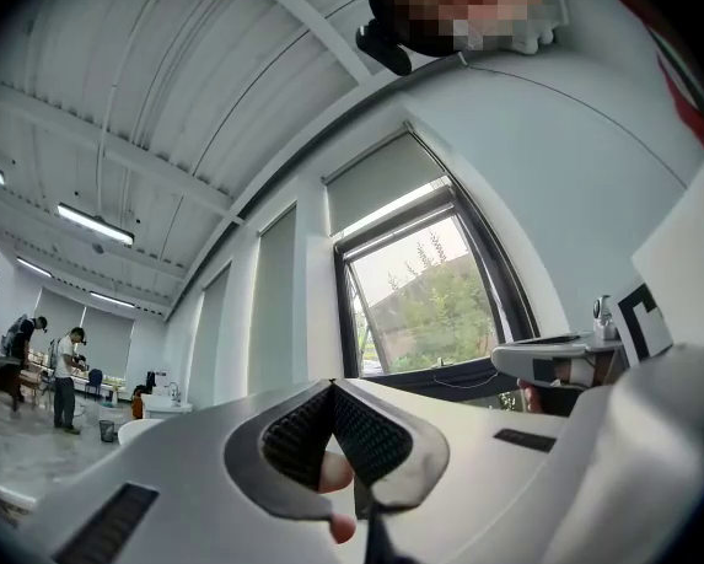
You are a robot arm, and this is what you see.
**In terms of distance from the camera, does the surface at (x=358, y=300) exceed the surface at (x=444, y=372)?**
Yep

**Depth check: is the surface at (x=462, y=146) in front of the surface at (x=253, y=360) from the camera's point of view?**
Yep

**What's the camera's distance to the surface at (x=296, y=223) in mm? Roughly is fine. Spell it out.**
Nine hundred ninety millimetres

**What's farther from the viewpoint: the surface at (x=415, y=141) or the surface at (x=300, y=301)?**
The surface at (x=415, y=141)

